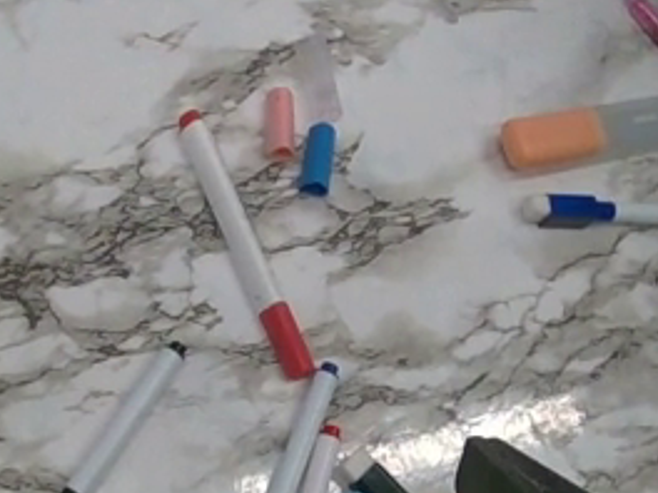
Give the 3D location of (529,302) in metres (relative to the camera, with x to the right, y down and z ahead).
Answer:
(0.086, 0.025, 0.434)

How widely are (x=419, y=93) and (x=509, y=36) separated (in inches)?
2.36

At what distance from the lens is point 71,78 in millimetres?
420

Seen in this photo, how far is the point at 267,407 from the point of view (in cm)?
38.5

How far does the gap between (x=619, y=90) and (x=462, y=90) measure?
0.081 meters

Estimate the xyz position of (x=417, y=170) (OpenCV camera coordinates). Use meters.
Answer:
(0.038, -0.033, 0.446)

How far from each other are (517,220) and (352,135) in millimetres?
82

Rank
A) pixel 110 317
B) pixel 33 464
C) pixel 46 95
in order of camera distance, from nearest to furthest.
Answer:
pixel 33 464 < pixel 110 317 < pixel 46 95

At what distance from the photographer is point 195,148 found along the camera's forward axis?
412mm

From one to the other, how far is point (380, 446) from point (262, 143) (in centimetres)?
14.1

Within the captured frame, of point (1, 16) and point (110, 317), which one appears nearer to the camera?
point (110, 317)

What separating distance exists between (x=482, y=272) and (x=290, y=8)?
0.494 ft

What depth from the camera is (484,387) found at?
41.3cm

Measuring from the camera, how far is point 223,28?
1.474 feet

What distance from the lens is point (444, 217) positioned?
44.0cm

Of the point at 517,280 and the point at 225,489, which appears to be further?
the point at 517,280

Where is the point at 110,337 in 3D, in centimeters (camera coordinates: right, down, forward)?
(-8.7, 3.6, 38.0)

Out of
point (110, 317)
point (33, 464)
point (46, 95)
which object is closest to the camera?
point (33, 464)

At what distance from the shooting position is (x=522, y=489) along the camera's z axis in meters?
0.121

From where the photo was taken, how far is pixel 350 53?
0.462m

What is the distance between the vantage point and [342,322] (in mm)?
408

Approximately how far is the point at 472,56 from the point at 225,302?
0.576 ft

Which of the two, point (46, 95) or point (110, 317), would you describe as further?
point (46, 95)
